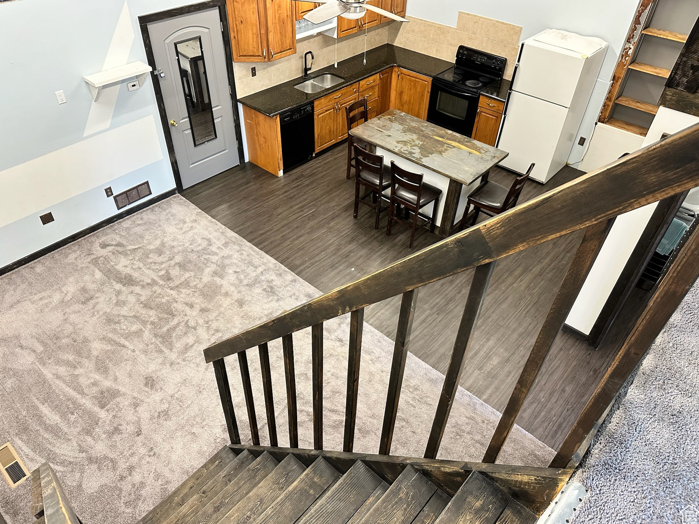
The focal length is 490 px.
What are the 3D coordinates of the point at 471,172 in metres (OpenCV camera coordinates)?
(1.21, -0.88, 4.88)

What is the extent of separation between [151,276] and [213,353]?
9.40 ft

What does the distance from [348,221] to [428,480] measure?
4418mm

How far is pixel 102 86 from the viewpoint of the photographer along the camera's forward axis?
182 inches

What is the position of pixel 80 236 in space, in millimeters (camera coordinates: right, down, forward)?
(-2897, -278, 5282)

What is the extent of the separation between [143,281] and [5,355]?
1272 mm

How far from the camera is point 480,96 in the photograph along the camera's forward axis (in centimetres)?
627

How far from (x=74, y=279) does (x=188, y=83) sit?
244cm

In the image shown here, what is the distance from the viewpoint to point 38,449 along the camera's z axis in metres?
3.54

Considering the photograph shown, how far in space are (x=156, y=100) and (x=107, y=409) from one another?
3236 millimetres

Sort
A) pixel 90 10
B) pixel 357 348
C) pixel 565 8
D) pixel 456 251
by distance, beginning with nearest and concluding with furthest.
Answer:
pixel 456 251
pixel 357 348
pixel 90 10
pixel 565 8

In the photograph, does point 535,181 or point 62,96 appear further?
point 535,181

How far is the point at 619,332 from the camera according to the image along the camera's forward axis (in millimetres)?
4463

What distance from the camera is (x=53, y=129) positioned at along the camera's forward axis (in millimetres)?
4596

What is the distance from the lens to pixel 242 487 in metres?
2.46

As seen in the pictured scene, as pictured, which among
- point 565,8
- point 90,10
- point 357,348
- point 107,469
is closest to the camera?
point 357,348

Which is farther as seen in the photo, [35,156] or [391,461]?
[35,156]

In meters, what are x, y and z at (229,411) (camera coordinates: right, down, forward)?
(-0.68, 0.85, 2.79)

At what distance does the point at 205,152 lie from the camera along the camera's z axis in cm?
610

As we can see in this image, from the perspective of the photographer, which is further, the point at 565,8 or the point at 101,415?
the point at 565,8

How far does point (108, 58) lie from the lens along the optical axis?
4692 millimetres

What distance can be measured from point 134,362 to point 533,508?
3793 mm

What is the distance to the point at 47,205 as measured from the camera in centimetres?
485
